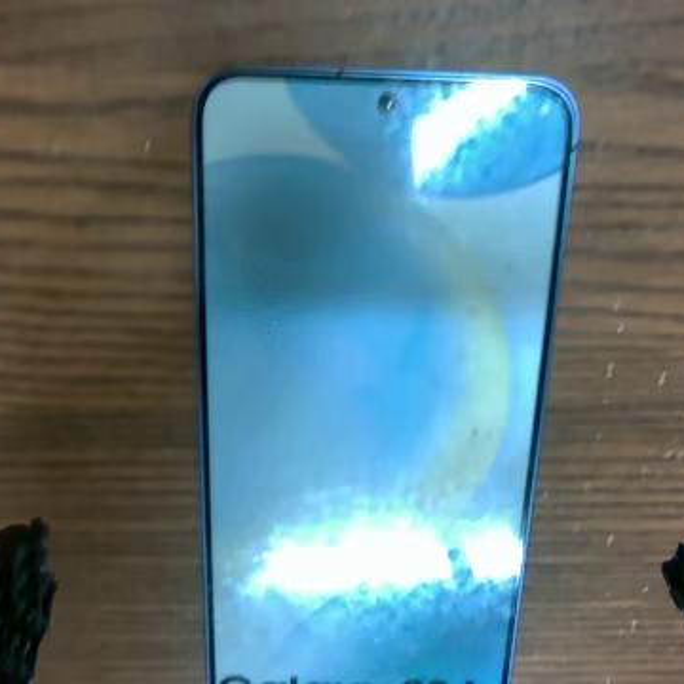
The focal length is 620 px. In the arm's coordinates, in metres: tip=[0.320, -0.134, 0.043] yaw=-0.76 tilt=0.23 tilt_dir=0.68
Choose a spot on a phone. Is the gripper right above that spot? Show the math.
Phone: at (384, 177)
Going straight down, the gripper lands at: (335, 443)
Gap right in the picture: about 0.010 m
Gap up in the picture: about 0.059 m
Picture right, in the arm's axes = (cos(yaw), sin(yaw)) = (cos(-0.76), sin(-0.76)) = (0.725, -0.689)
Picture up, in the arm's axes = (-sin(yaw), cos(yaw)) = (0.689, 0.725)
Move = gap right * picture right + gap up * picture up = 0.010 * (0.725, -0.689) + 0.059 * (0.689, 0.725) = (0.048, 0.036) m
New position = tip + move = (0.320, -0.134) + (0.048, 0.036) = (0.368, -0.098) m
Length of the move = sqrt(0.048^2 + 0.036^2) = 0.060 m
Lined up (within 0.02 m)? 0.060 >= 0.02, so no
